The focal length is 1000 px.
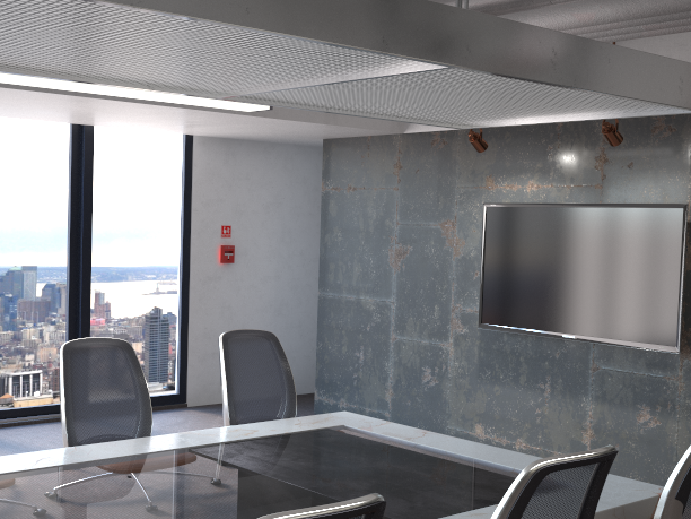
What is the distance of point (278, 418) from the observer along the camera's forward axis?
5.47 m

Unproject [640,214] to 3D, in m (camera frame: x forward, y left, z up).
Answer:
(6.81, -1.93, 0.29)

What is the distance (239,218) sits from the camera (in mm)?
9688

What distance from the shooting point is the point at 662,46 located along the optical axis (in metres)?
6.84

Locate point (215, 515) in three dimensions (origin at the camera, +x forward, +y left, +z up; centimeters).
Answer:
(341, 45, -88)

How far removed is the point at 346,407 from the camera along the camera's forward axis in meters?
9.00

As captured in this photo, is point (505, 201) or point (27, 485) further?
point (505, 201)

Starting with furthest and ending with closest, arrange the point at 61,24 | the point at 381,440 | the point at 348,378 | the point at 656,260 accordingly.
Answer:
the point at 348,378
the point at 656,260
the point at 381,440
the point at 61,24

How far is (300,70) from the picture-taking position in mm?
3669

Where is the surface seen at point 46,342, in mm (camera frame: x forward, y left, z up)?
(8417, 2566, -709)

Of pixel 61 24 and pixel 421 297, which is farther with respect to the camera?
pixel 421 297

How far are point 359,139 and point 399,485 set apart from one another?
5.31 m

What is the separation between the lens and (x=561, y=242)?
7.24 m

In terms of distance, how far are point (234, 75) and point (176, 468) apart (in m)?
1.59

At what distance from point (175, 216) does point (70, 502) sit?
19.4 ft

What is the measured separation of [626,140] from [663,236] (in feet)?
2.48

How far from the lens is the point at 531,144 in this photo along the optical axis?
7.58m

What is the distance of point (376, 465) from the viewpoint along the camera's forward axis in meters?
4.25

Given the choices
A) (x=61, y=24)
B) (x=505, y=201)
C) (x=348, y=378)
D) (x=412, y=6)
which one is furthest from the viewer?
(x=348, y=378)

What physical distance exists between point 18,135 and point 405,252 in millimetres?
3380

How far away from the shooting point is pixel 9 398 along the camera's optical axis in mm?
8199

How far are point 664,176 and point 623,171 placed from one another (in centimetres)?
30
